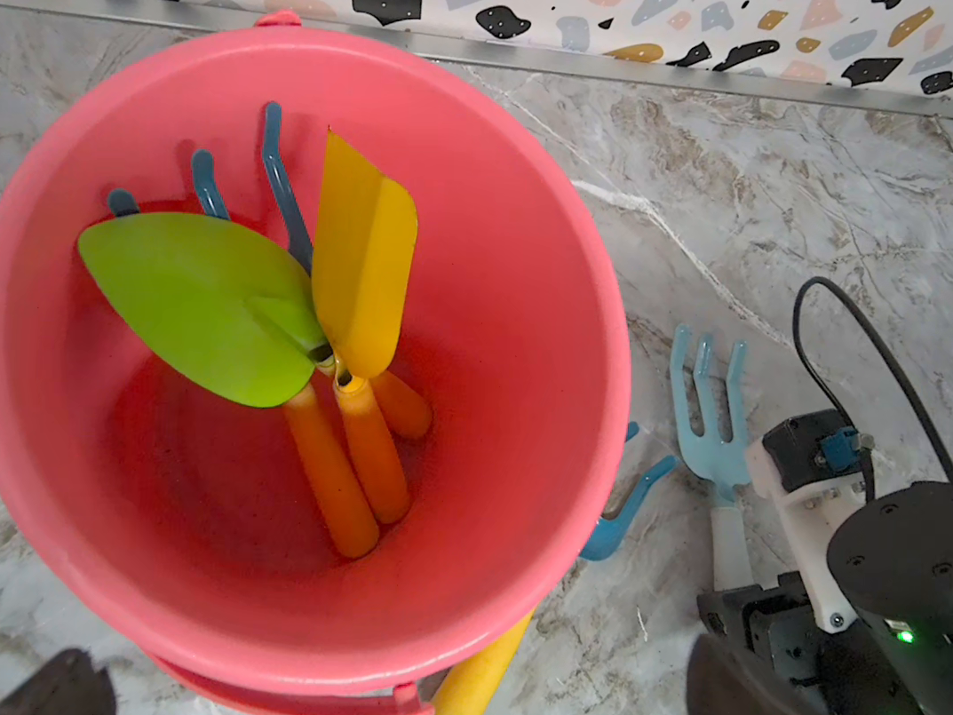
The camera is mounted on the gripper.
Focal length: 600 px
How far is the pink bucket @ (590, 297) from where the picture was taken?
22.2 centimetres
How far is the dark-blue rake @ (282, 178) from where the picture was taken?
25.6 centimetres
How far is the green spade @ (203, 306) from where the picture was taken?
22.5 centimetres
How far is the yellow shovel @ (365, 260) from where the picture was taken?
22.1 centimetres
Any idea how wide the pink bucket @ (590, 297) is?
20.1 centimetres
